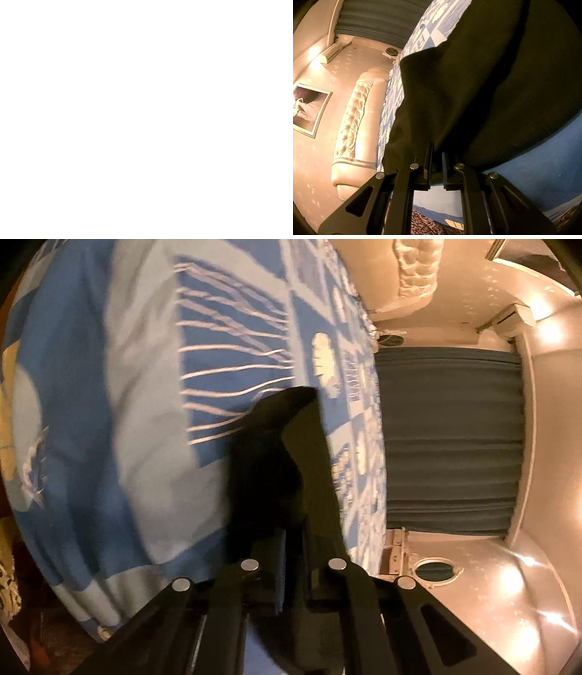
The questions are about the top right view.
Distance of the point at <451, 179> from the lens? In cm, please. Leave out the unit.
6.9
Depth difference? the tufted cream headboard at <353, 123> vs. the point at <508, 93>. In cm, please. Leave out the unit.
100.7
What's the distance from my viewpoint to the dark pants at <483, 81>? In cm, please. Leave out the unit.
9.6
